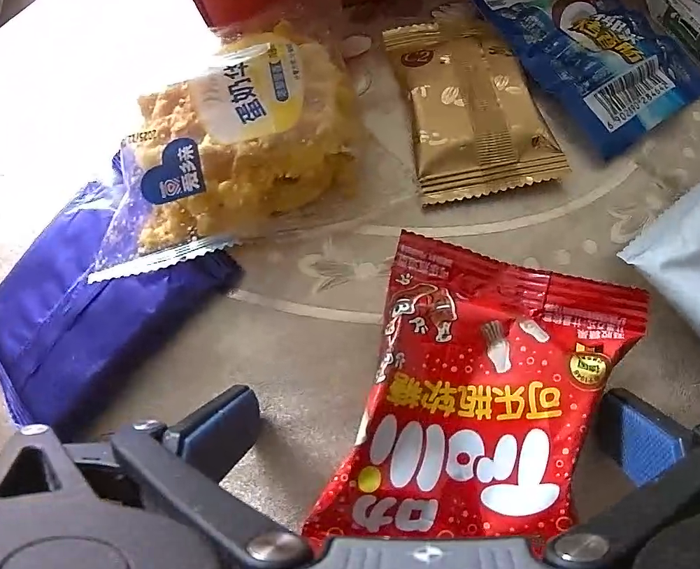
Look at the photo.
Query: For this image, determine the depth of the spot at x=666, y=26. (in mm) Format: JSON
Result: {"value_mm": 171}
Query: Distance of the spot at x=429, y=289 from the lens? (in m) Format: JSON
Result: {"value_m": 0.139}
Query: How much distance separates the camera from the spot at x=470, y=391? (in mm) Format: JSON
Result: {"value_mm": 129}
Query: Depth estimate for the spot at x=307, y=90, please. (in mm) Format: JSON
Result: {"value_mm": 151}
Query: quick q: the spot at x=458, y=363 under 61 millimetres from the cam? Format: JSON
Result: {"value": false}
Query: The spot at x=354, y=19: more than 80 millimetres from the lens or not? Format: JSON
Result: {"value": true}
